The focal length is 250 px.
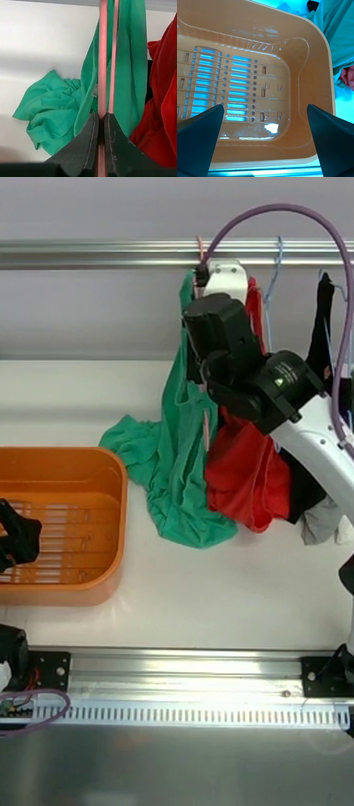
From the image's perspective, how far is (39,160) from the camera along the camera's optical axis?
50.9 centimetres

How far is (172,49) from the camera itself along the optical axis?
35.8 cm

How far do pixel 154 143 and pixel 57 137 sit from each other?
185 mm

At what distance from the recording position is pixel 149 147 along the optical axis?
0.41 metres

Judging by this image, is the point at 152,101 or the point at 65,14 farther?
the point at 65,14

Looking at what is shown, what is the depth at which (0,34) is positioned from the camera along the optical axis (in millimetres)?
616

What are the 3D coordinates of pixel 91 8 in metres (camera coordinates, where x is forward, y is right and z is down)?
(0.613, 0.009, -0.198)

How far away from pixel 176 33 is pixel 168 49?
0.04 metres

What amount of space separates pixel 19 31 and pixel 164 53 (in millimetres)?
377

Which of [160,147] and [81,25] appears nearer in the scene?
[160,147]

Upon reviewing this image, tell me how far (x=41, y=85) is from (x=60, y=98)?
68 mm

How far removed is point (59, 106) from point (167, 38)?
9.79 inches

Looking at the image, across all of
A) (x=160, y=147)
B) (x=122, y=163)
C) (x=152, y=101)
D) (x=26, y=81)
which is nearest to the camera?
(x=122, y=163)

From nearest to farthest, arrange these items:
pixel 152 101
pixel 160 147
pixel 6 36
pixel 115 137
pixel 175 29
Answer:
pixel 115 137
pixel 175 29
pixel 160 147
pixel 152 101
pixel 6 36

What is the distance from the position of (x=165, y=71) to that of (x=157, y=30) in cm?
22.6

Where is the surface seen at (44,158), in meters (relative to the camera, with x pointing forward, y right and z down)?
(0.509, -0.091, 0.144)

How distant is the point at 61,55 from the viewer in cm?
58.0

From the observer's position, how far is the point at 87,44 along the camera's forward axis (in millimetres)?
582

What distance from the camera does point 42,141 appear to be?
0.47 meters

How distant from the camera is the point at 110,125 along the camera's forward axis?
12.2cm

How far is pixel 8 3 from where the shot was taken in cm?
64.5

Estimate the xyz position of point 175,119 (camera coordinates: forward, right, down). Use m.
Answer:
(0.370, 0.134, 0.047)
